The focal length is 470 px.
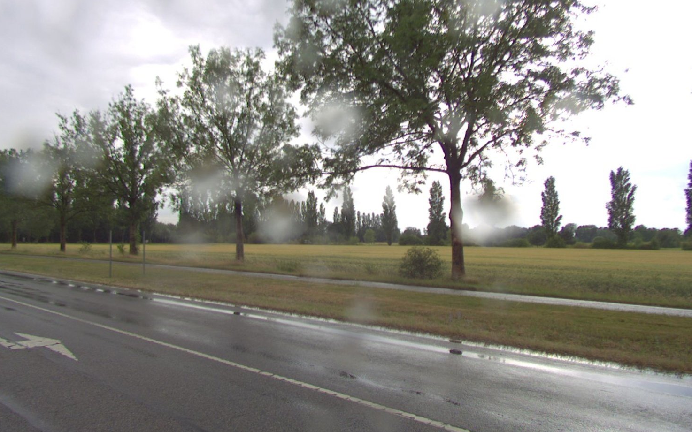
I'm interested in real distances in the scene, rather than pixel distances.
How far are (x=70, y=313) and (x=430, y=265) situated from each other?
13.9m

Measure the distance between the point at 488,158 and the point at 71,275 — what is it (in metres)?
19.6

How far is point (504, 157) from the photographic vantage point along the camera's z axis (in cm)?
2005

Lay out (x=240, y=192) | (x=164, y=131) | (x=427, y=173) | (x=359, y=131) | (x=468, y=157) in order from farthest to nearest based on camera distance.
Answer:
(x=240, y=192) > (x=164, y=131) > (x=427, y=173) > (x=468, y=157) > (x=359, y=131)

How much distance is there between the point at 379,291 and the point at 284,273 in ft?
30.5

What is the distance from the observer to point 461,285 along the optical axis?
16597 millimetres

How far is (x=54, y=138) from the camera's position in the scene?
146 feet

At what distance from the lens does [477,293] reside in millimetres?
15232

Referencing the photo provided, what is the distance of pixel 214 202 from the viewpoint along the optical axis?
1114 inches

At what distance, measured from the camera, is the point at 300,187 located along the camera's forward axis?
752 inches

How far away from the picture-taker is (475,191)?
68.9 ft

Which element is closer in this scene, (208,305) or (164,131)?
(208,305)

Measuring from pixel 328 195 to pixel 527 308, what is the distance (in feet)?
43.4

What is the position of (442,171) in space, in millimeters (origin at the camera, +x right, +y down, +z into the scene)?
(3717, -1666, 18548)

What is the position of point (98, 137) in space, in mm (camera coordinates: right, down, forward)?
(-17857, -5538, 33020)

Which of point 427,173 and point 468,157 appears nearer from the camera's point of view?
point 468,157

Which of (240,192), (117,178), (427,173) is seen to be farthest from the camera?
(117,178)

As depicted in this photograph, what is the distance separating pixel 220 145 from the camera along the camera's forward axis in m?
27.3

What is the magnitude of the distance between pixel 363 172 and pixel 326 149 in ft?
9.38

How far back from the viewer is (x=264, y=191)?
29.1 m

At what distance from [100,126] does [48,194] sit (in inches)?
380

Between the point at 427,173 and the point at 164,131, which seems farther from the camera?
the point at 164,131

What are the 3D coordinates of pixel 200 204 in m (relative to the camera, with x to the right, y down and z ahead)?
(-9.17, -0.73, 29.06)
